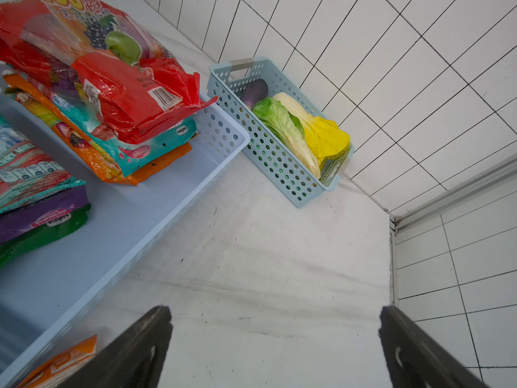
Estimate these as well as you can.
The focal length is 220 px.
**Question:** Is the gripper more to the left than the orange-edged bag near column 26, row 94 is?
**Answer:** no

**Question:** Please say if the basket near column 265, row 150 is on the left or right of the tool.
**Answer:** left

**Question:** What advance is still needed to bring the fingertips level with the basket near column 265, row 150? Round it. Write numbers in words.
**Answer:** thirty-three centimetres

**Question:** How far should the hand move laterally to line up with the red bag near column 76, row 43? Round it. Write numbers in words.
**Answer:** nineteen centimetres left

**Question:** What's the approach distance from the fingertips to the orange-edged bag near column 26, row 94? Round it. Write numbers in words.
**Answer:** twenty-one centimetres

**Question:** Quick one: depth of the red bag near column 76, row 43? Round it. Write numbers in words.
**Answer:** twenty centimetres

